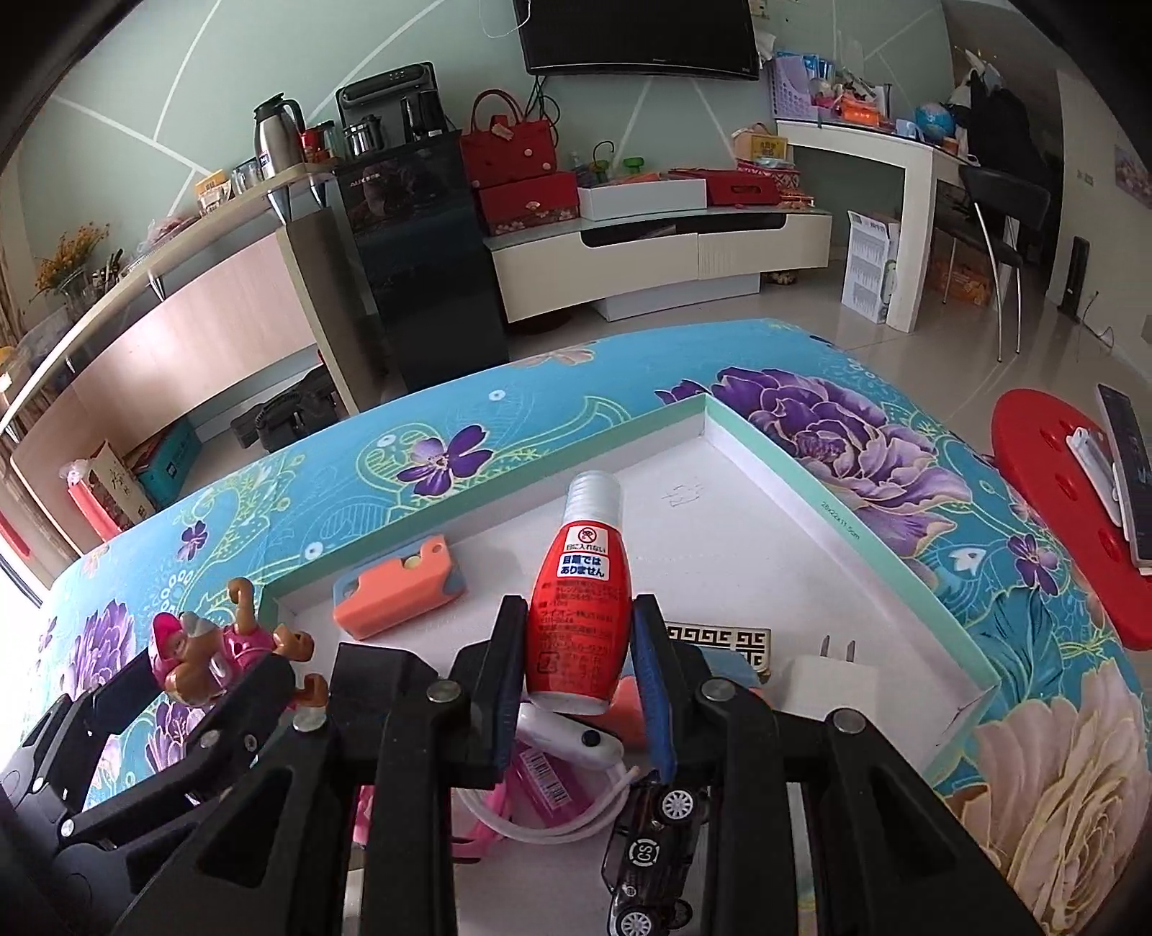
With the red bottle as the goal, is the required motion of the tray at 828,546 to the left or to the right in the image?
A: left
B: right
A
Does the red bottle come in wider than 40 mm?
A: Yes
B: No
B
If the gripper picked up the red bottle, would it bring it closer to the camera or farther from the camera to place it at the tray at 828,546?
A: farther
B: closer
A
